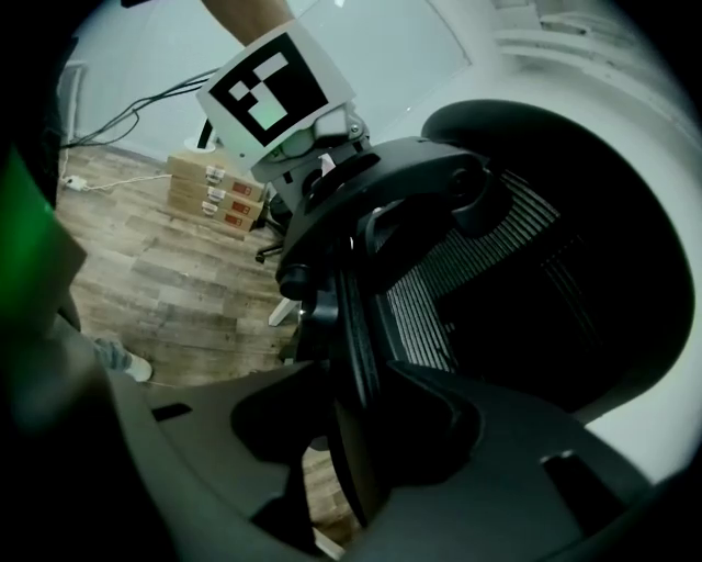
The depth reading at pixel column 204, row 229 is 879mm.
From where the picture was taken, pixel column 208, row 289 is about 766mm away.
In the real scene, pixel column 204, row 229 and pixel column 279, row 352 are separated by 977mm, point to point.
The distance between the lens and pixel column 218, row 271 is 851mm.
